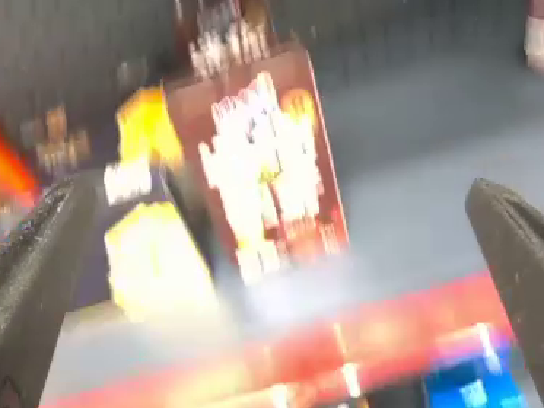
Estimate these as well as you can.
Query: What depth would a depth sensor at the camera report for the point at (x=515, y=213)?
Result: roughly 4.0 inches
Query: How far away from the viewer does the brown box at pixel (x=266, y=169) sit?
Result: roughly 12.4 inches
Query: How far is the point at (x=320, y=353) from where the picture was taken?
Result: roughly 12.5 inches
Query: how far apart the point at (x=465, y=124) and the brown box at pixel (x=266, y=169)
Result: roughly 8.7 inches
Query: Order the point at (x=465, y=124) and the point at (x=410, y=75) by distance to the camera: which is closest?
Result: the point at (x=465, y=124)
